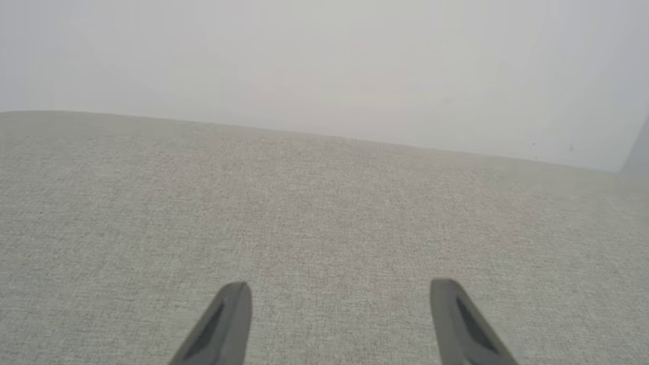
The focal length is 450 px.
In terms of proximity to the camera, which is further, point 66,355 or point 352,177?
point 352,177

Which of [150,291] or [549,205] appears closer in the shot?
[150,291]

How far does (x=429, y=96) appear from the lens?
26.67 inches

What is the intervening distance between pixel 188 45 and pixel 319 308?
0.506 metres

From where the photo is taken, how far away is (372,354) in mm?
230

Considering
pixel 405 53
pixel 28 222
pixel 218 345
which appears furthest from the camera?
pixel 405 53

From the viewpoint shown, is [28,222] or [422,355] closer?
[422,355]

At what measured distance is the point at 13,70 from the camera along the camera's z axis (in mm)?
655

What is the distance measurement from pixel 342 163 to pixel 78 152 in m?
0.235

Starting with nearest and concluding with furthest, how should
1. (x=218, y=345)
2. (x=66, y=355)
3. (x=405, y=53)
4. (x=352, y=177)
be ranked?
(x=218, y=345) < (x=66, y=355) < (x=352, y=177) < (x=405, y=53)

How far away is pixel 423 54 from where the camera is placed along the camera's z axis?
64.8 cm

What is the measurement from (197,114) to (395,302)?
51.3 cm

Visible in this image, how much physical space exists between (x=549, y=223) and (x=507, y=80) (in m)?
0.371

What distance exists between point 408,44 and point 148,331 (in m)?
0.533

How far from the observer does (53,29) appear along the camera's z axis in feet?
2.067

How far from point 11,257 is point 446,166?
0.355 meters

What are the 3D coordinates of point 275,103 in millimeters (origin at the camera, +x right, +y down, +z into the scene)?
(-72, -119, 683)

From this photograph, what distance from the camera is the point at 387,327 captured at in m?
0.245

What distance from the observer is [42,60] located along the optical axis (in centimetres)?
64.9

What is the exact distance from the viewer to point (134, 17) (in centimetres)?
62.6

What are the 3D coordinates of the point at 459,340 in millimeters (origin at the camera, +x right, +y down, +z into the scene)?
(24, 28, 77)

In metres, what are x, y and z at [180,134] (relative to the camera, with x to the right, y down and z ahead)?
(-0.146, -0.049, 0.468)

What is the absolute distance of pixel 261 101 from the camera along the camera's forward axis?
2.236 feet
